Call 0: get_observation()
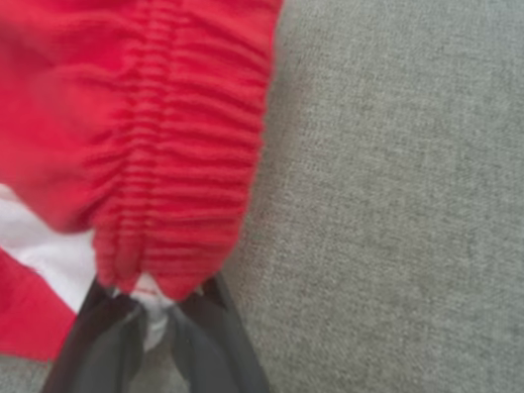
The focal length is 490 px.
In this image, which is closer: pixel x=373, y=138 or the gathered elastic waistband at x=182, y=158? The gathered elastic waistband at x=182, y=158.
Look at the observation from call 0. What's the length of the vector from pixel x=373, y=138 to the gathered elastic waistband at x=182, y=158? 7.7 cm.
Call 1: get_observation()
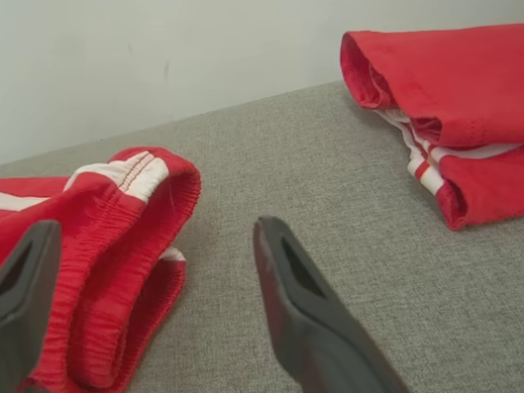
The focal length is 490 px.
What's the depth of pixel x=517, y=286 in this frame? 19.9 cm.
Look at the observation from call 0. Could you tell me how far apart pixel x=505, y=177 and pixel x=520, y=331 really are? 4.0 cm.
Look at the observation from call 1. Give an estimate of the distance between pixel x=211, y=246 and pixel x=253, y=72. 33.0 cm.
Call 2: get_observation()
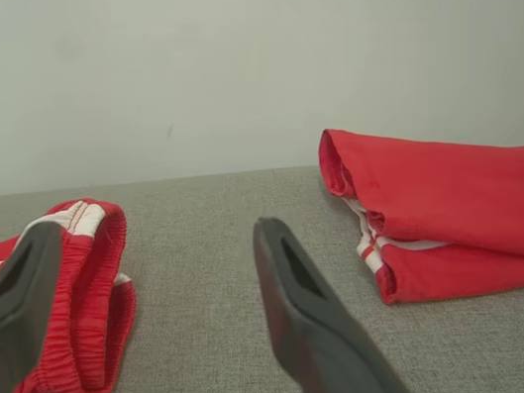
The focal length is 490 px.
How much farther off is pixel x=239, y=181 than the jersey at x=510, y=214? 13.1 cm.
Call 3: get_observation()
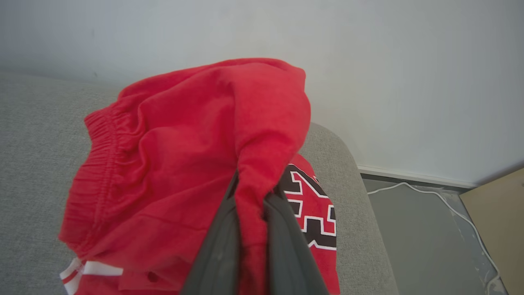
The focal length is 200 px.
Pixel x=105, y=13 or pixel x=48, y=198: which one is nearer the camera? Pixel x=48, y=198.
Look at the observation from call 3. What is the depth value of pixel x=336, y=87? 50.2 cm.
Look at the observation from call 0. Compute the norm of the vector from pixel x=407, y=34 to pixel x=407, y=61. 1.5 cm.
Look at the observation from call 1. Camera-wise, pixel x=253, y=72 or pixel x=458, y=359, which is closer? Pixel x=458, y=359.
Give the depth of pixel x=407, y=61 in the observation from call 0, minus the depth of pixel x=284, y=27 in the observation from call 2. -38.0 cm.
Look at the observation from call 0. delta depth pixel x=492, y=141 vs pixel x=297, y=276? 2.6 cm.
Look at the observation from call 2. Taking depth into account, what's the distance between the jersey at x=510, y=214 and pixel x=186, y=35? 37.2 cm.
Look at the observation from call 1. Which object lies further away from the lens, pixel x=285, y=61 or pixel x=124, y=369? Pixel x=285, y=61.
